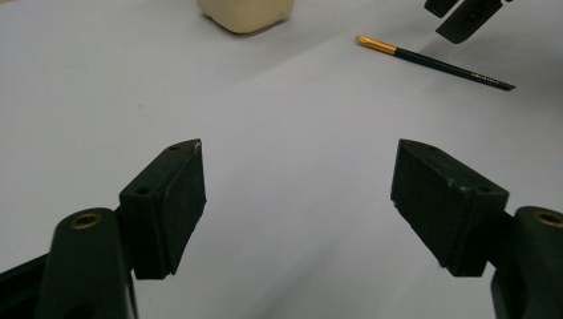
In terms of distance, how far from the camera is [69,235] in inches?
2.50

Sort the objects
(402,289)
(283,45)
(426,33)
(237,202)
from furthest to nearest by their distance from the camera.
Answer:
(426,33) > (283,45) > (237,202) > (402,289)

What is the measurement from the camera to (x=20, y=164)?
7.03 inches

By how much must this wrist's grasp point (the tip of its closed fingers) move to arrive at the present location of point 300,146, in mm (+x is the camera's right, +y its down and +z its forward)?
(9, -4, 95)

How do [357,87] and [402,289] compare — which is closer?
[402,289]

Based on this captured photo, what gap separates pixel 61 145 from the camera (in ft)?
0.62

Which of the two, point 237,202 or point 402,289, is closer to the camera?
point 402,289

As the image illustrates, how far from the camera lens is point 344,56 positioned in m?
0.28

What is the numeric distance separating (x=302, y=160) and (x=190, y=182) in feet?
0.38

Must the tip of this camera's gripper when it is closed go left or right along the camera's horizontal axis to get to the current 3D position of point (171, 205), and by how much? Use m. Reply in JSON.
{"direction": "left", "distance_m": 0.033}

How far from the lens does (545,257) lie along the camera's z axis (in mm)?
57

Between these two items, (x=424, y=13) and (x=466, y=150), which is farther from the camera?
(x=424, y=13)

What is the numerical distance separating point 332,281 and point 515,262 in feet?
0.31

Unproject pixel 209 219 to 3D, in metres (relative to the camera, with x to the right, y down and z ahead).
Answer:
(-0.042, 0.034, 0.165)

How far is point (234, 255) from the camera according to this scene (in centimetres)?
15.4

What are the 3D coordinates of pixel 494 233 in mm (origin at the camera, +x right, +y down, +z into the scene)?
(55, 19, 74)

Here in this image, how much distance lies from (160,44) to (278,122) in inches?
5.75

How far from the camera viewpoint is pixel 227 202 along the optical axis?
0.567 ft

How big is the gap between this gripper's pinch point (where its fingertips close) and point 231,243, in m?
0.08

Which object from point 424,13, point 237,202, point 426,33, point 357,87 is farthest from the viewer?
point 424,13

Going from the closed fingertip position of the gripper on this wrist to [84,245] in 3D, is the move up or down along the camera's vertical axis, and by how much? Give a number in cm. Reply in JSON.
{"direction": "down", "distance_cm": 2.3}

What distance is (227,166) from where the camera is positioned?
18.9 centimetres

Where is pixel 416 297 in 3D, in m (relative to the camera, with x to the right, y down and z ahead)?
(0.069, 0.071, 0.147)

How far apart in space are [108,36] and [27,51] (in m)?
0.07

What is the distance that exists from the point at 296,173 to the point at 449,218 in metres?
0.12

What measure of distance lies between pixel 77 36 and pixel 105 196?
190 mm

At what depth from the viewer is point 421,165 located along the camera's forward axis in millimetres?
89
